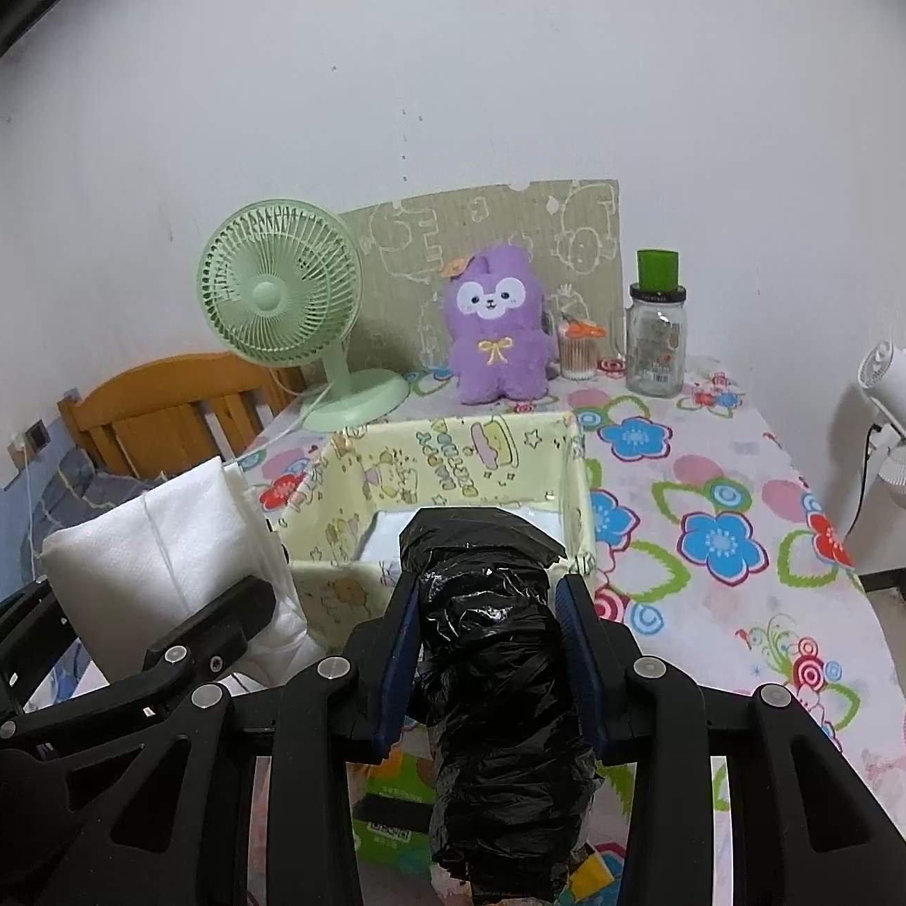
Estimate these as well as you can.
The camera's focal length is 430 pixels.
Do you know how wide the purple plush toy located at (502, 353) is?
a. 19 inches
b. 10 inches
c. 2 inches
d. 5 inches
Answer: d
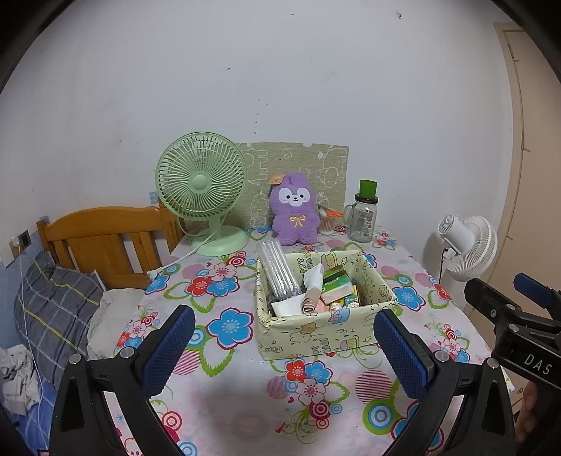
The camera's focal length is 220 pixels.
Do you know how wide the plush located at (293, 205) is?
a. 3 inches
b. 5 inches
Answer: b
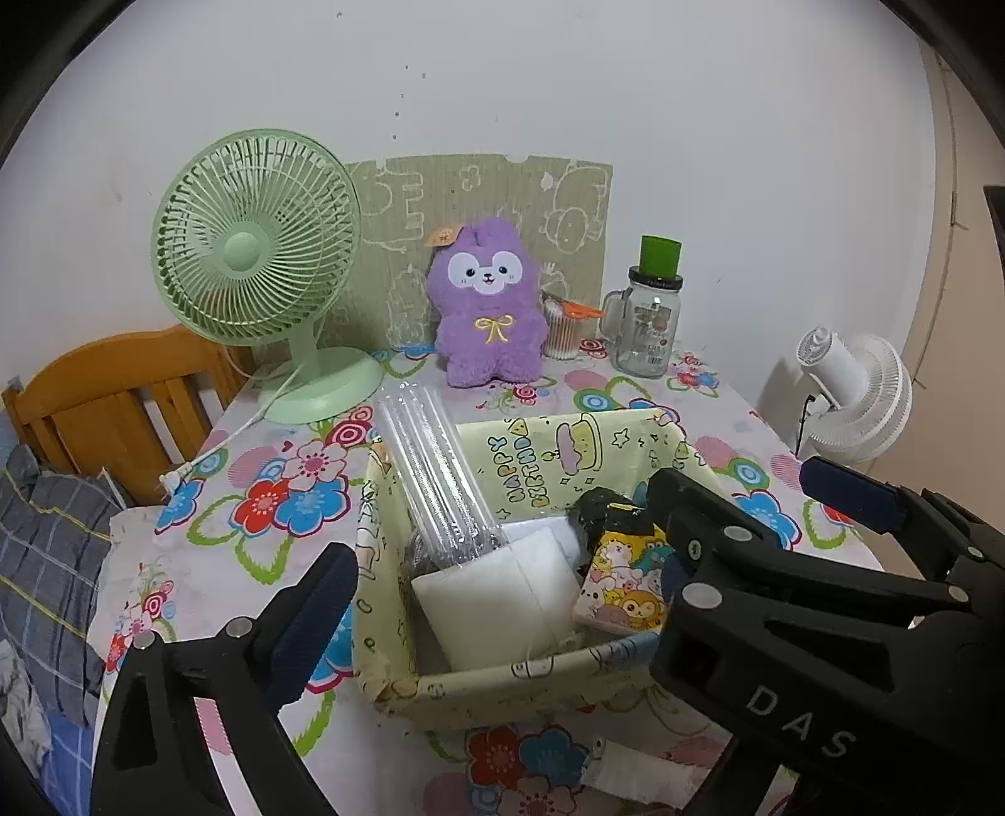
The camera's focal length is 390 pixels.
Do you know how wide the purple plush rabbit located at (483, 279) is?
a. 2 inches
b. 3 inches
c. 8 inches
d. 5 inches
Answer: d
